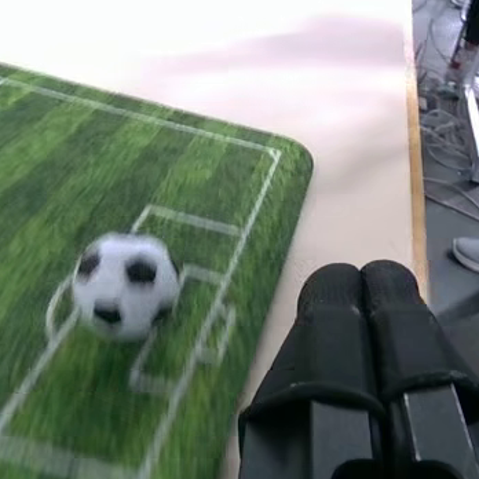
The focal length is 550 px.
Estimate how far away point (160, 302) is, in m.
0.127
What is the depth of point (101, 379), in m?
0.120
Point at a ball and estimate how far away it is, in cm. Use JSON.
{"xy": [127, 284], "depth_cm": 12.1}
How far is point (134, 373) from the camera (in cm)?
12.2
